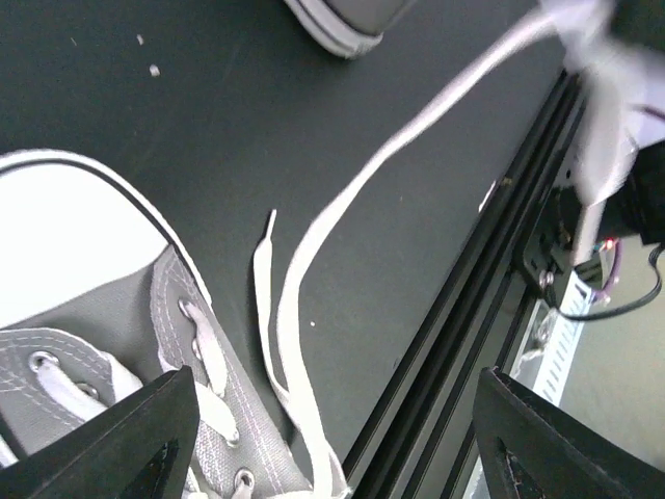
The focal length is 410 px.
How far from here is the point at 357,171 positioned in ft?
0.926

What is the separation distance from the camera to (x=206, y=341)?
152 millimetres

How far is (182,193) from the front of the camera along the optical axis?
0.689 feet

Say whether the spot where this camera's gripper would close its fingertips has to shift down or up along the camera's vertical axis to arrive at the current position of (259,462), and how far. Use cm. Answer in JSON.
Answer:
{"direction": "down", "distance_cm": 4.3}

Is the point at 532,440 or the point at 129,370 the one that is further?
the point at 129,370

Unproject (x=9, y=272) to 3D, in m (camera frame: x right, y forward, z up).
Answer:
(-0.106, 0.132, -0.007)

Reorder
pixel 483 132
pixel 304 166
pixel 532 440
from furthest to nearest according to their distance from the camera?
1. pixel 483 132
2. pixel 304 166
3. pixel 532 440

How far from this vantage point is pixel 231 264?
0.713 ft

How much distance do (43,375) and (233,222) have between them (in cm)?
11.5

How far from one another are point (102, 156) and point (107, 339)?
0.098 metres

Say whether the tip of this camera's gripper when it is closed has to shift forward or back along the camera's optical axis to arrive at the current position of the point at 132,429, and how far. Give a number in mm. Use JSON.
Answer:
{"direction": "back", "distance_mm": 29}

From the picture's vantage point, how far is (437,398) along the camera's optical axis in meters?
0.279

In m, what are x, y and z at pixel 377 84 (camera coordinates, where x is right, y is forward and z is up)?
(0.033, 0.311, 0.128)

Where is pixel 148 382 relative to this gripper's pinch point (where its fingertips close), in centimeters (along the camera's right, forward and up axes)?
(-6.5, 4.4, -1.2)

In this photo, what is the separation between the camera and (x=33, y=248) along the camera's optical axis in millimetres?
136

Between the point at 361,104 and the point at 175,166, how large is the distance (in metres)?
0.148

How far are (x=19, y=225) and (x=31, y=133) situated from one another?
0.217 ft

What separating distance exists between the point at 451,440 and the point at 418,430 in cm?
3.3

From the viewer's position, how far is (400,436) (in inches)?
10.30

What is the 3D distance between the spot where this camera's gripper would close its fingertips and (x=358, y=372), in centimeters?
16.1

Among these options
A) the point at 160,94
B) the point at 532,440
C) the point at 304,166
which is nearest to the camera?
the point at 532,440

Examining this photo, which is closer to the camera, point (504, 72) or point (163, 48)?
point (163, 48)

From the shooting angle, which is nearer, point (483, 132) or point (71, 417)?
point (71, 417)

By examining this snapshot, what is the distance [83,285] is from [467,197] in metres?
0.296

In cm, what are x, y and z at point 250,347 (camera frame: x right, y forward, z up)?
(-4.4, 21.4, -5.0)

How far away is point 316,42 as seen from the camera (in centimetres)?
28.4

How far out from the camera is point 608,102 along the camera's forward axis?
0.110m
